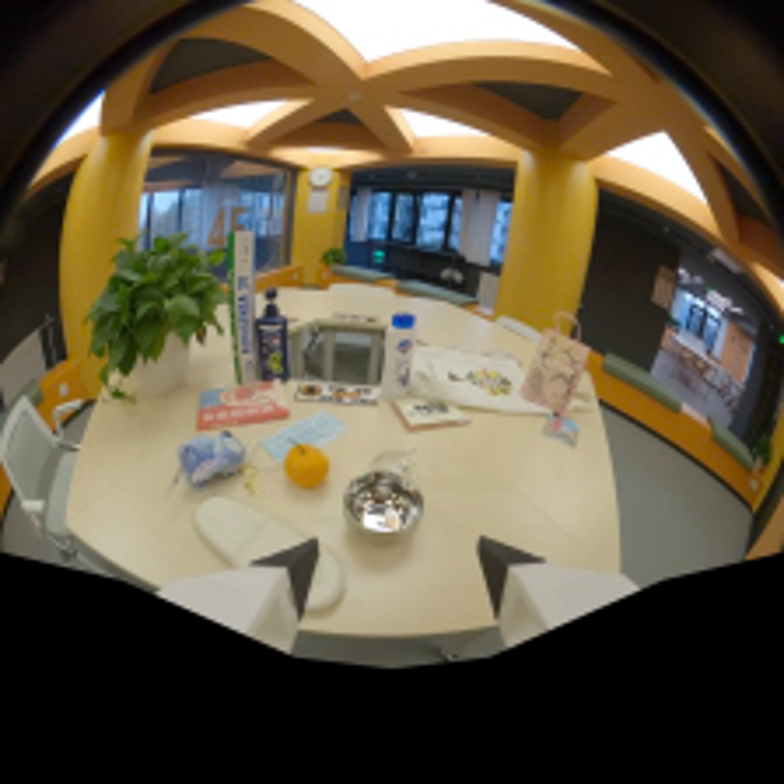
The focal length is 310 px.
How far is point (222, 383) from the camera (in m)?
0.72
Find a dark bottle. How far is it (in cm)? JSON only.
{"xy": [271, 337], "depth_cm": 67.8}
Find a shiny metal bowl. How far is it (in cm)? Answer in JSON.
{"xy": [383, 502], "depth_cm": 41.4}
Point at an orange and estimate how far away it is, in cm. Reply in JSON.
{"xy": [306, 467], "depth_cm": 45.0}
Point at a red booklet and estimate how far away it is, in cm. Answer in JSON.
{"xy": [239, 407], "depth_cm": 61.9}
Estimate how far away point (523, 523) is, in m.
0.45
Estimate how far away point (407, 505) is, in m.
0.41
